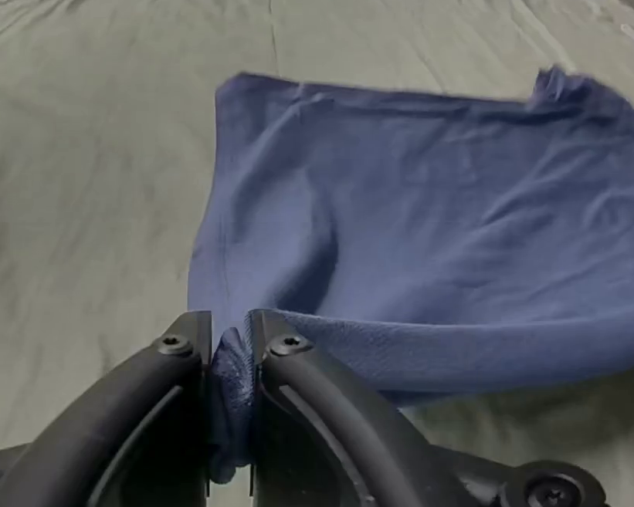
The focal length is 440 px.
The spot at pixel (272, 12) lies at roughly 26 inches from the camera.
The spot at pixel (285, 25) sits 24 inches from the camera.
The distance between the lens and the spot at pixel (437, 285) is 13 inches.
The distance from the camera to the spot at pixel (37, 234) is 13 inches.
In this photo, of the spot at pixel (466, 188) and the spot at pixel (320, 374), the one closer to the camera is the spot at pixel (320, 374).
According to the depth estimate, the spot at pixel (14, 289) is 11 inches from the camera.
